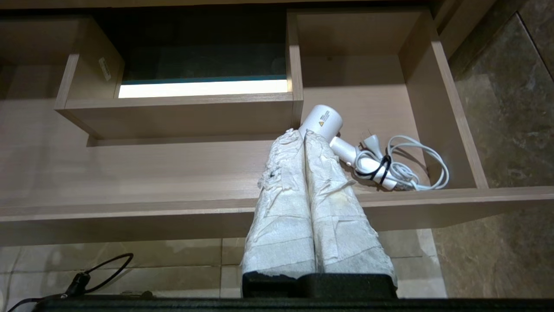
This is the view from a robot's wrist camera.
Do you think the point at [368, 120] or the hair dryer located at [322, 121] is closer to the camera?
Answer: The hair dryer located at [322, 121].
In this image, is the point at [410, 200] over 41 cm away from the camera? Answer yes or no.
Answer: No.
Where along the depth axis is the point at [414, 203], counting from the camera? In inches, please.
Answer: 12.4 in.
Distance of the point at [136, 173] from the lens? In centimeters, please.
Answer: 52.5 cm.
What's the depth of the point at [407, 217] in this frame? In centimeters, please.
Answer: 37.7 cm.
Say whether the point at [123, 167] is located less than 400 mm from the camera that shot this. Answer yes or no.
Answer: No.
